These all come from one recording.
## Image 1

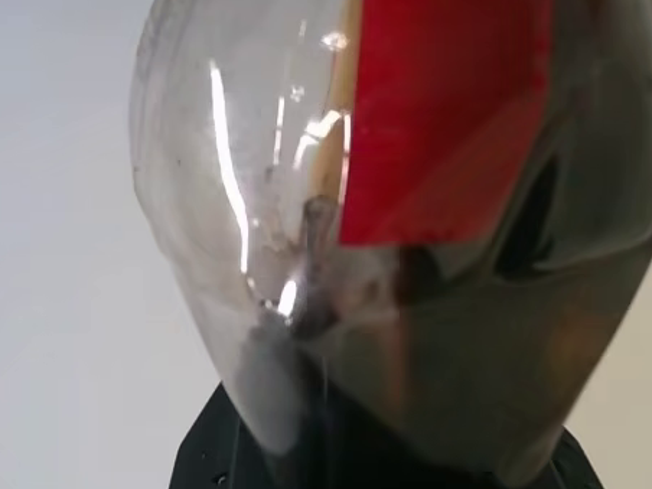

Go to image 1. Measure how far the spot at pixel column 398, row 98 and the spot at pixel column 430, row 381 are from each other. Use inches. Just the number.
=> 1.2
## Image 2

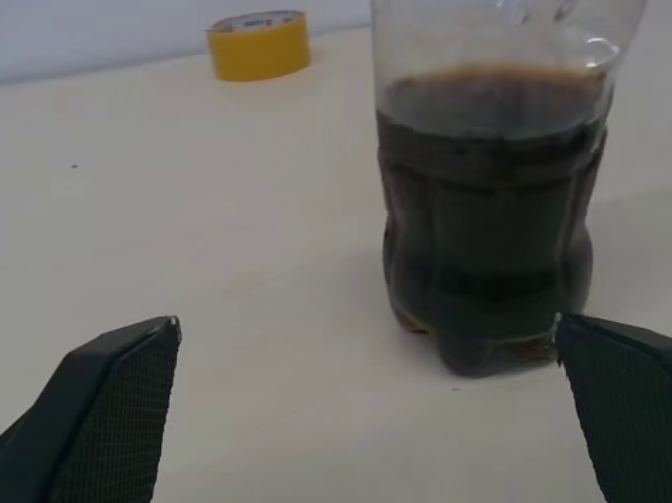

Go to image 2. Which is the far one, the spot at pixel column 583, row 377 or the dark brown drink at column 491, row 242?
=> dark brown drink at column 491, row 242
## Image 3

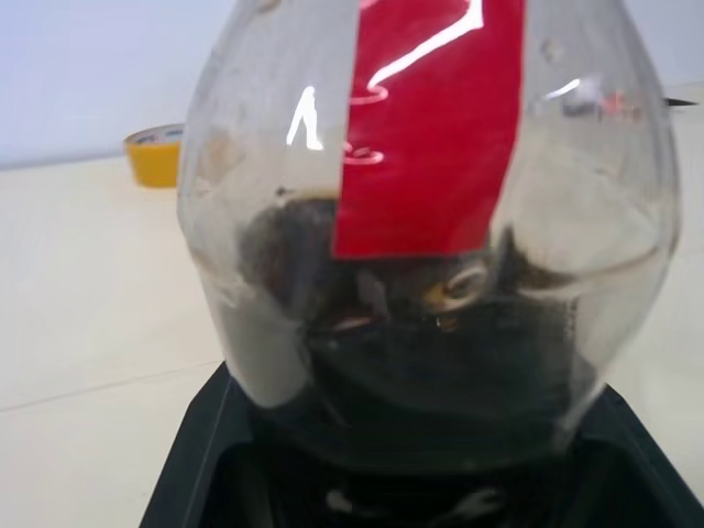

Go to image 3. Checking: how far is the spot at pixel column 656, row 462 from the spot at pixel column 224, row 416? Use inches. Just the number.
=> 2.5
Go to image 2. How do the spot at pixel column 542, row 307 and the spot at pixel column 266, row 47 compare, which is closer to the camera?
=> spot at pixel column 542, row 307
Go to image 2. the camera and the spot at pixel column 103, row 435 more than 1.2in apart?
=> Yep.
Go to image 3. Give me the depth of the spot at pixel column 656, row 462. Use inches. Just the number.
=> 2.4
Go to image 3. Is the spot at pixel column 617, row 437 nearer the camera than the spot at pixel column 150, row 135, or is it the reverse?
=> spot at pixel column 617, row 437
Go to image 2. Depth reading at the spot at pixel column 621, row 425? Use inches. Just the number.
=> 3.2
